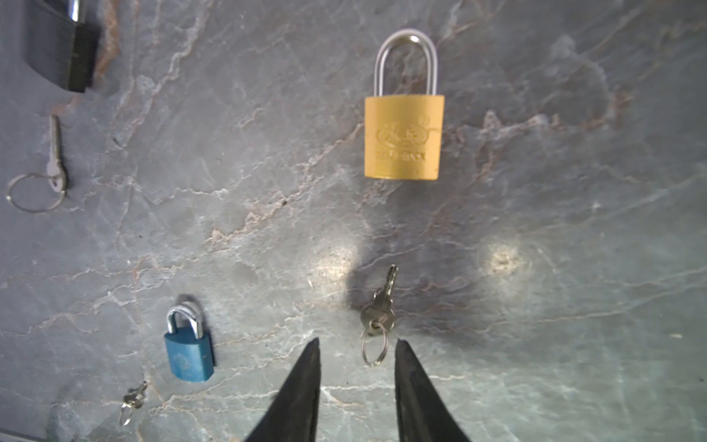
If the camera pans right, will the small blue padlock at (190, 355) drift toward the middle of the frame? no
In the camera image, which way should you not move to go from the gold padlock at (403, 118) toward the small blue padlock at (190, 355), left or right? right
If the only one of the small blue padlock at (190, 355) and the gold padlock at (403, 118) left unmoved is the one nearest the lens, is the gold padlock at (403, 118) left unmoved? yes
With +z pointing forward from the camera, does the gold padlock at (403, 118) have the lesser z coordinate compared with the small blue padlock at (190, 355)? yes
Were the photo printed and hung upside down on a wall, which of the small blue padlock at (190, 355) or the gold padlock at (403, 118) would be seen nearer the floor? the gold padlock
